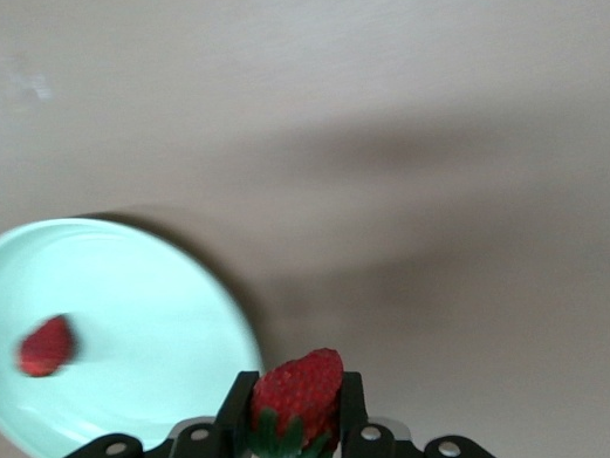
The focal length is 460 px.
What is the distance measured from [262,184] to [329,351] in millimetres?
129

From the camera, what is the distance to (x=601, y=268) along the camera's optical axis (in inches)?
9.75

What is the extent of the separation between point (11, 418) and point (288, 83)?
29.2 centimetres

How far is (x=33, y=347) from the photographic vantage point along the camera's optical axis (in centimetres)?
29.0

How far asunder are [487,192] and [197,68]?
172 millimetres

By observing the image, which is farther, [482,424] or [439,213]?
[482,424]

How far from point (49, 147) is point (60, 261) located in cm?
7.2

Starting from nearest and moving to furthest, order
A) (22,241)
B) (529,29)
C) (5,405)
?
1. (529,29)
2. (22,241)
3. (5,405)

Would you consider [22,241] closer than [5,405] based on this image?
Yes

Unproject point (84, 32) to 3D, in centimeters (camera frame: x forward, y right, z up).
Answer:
(25.1, -12.0, 10.7)

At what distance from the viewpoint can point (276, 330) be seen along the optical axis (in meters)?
0.291

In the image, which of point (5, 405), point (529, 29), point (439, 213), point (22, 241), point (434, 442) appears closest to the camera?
point (434, 442)

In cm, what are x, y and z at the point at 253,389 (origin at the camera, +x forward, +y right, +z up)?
(14.9, -1.7, -5.2)

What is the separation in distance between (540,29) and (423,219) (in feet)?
0.366

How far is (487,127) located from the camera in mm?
234

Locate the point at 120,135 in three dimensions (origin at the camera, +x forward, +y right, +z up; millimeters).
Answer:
(266, -107, 54)

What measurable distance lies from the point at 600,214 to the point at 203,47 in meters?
0.233

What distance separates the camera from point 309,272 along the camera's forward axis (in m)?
0.275

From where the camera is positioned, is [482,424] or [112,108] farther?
[482,424]

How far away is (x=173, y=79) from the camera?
251 millimetres

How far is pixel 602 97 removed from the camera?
0.221 meters

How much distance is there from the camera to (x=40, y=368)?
0.947 ft

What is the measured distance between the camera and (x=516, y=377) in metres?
0.277
